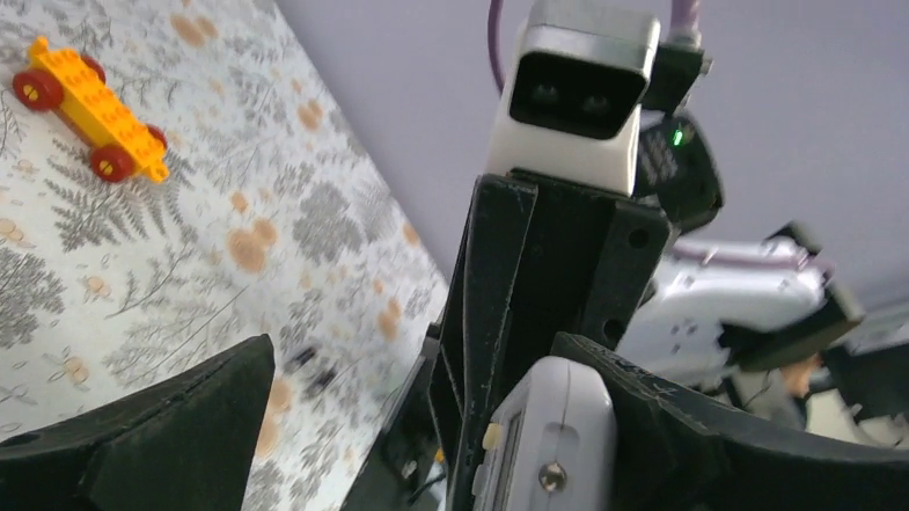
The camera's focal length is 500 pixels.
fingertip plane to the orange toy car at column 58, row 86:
0.251 metres.
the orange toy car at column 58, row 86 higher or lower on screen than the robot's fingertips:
Higher.
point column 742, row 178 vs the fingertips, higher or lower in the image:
Higher.
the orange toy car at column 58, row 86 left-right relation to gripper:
Left.
